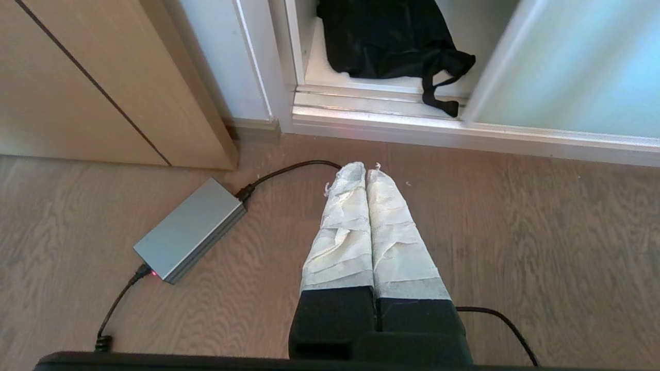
In a top-to-bottom list of what's in the photo, would the grey power brick near column 188, row 229 be placed after the track?
Yes
To approach the grey power brick near column 188, row 229 from the side away from the track, do I come in from the left or right, in the camera view?
Left
Which of the track or the grey power brick near column 188, row 229 sits with a smaller gap to the image's upper border?
The track
Is the claim 'the grey power brick near column 188, row 229 is not on the right side of the photo' correct?
Yes
